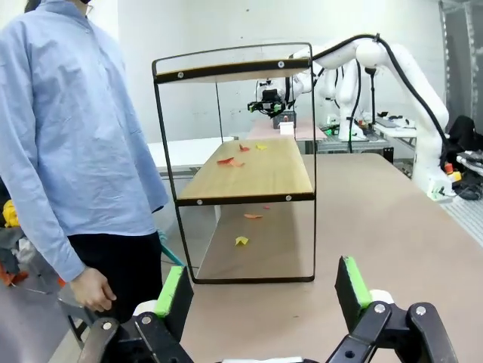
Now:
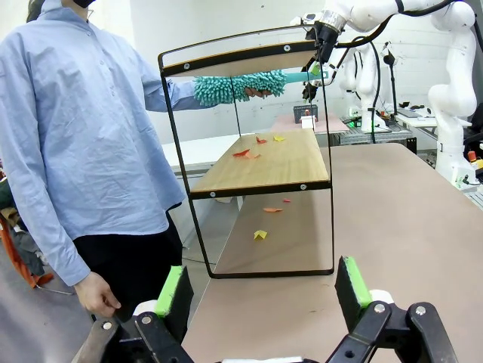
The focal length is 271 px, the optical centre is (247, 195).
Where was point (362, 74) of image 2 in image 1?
[343, 83]
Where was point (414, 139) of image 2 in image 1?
[391, 149]
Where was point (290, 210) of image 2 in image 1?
[270, 217]
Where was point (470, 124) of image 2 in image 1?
[448, 136]
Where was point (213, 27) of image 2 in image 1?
[197, 28]
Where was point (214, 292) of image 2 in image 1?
[198, 297]
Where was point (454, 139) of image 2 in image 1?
[432, 152]
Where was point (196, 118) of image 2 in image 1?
[175, 119]
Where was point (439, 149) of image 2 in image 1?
[416, 160]
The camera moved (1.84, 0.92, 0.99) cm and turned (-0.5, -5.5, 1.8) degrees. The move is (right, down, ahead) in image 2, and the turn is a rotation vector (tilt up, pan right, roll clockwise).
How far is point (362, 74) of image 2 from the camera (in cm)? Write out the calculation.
Match in image 1: (343, 83)
Lens distortion: too large to triangulate
Estimated depth: about 172.8 cm
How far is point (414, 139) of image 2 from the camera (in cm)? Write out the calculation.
Match in image 1: (391, 149)
Lens distortion: too large to triangulate
Estimated depth: about 177.3 cm
